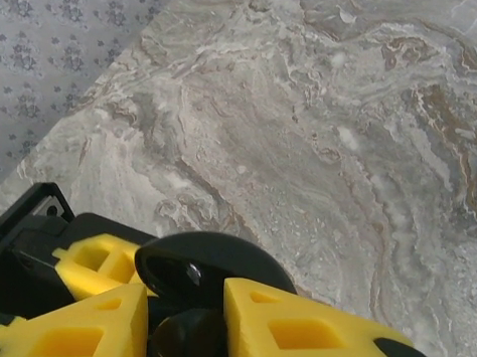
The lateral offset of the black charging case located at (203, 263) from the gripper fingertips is 0.5 centimeters right.
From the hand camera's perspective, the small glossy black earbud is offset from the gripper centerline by 0.1 centimeters down.
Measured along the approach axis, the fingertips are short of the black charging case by 0.7 centimeters.
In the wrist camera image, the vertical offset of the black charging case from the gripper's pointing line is 0.4 centimeters up.
